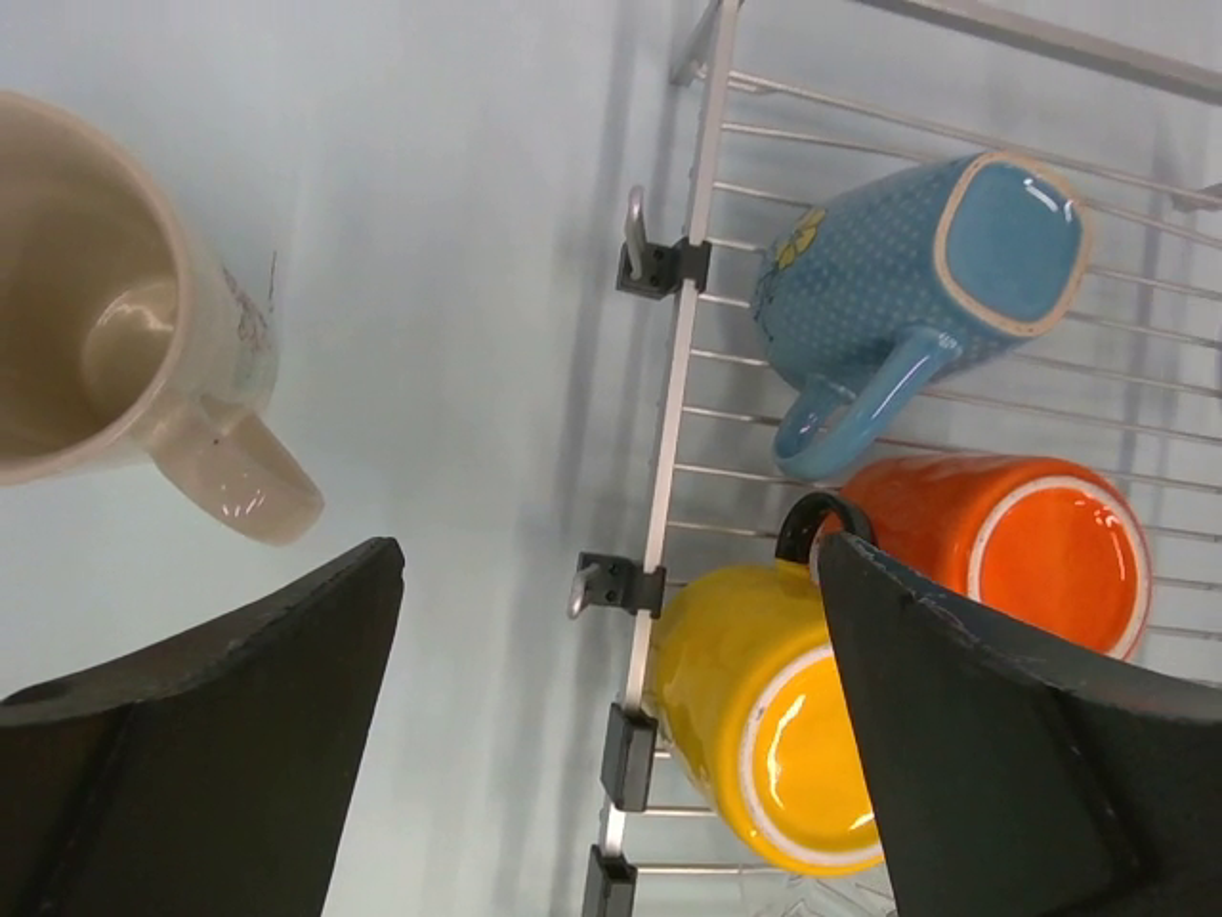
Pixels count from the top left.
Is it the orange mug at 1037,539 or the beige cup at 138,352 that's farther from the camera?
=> The beige cup
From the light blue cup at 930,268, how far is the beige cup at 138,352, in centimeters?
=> 29.2 cm
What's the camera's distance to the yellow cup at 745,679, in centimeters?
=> 22.2 cm
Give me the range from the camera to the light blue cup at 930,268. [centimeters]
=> 21.7 cm
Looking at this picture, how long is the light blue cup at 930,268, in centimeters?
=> 11.4 cm
